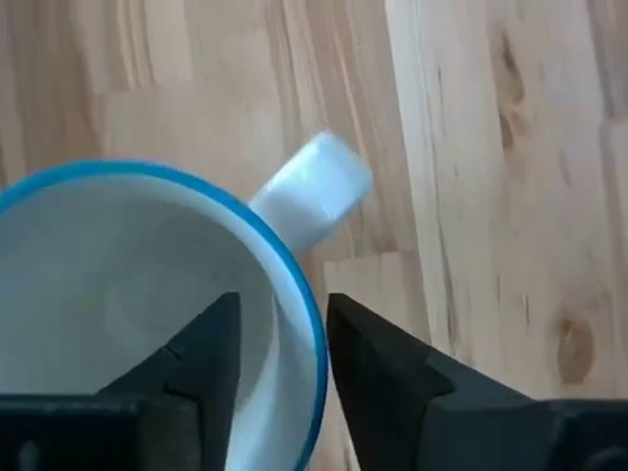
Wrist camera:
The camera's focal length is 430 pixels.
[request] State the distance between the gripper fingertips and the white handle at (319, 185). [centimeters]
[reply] around 3.5 centimeters
